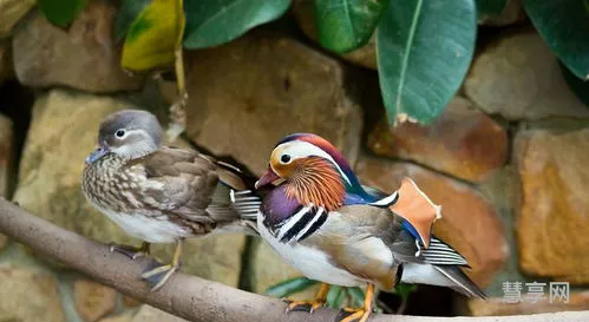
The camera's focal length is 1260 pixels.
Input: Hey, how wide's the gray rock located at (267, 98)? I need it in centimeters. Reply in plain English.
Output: 32 centimetres, roughly.
